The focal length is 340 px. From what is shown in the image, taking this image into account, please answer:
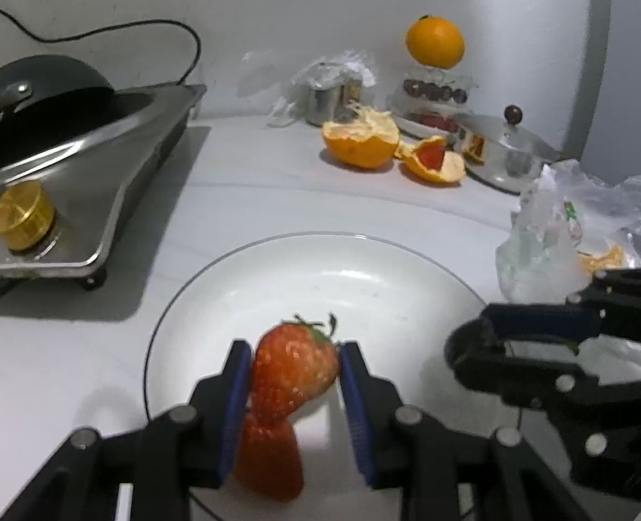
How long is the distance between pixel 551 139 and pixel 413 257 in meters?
0.883

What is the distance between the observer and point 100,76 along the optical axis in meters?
0.351

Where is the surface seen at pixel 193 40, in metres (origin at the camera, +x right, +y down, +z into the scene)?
(-0.209, -0.381, 0.459)

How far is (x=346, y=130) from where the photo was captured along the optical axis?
0.383m

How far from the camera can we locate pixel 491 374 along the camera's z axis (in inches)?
4.53

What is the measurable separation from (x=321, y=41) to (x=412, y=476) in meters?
0.635

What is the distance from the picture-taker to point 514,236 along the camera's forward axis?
0.817 ft

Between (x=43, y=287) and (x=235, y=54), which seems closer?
(x=43, y=287)

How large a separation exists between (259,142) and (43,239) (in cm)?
35.5

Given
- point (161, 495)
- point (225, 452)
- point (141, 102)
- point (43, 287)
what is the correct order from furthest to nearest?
point (141, 102) → point (43, 287) → point (225, 452) → point (161, 495)

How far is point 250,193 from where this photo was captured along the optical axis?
1.089ft

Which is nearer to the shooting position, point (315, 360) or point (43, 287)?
point (315, 360)

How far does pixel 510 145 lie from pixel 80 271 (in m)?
0.492

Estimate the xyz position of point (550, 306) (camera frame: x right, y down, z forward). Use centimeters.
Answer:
(10.6, 2.0, 12.8)

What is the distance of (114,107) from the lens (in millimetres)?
286

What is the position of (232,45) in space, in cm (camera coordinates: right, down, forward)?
(-14.5, -37.6, 48.5)

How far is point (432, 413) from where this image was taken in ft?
0.511

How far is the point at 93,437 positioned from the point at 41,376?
0.149 m

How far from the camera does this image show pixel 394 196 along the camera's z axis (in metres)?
0.351

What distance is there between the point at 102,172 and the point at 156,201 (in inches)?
4.97

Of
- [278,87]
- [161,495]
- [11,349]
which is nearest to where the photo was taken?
[161,495]

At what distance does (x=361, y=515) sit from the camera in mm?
110
